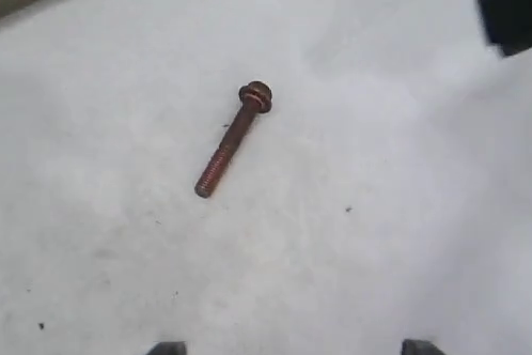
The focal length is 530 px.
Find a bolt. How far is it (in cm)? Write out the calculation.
Position in the image: (233, 139)
Edge pixels: (211, 195), (262, 82)
Apparent size = sqrt((262 - 211)**2 + (195 - 82)**2) = 124 px
Real size ~ 8.0 cm
Depth = focal length * real size / apparent size = 530 * 8.0 / 124 = 34.2 cm
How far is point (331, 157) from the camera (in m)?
0.37
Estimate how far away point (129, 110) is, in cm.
31.7
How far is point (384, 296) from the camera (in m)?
0.34
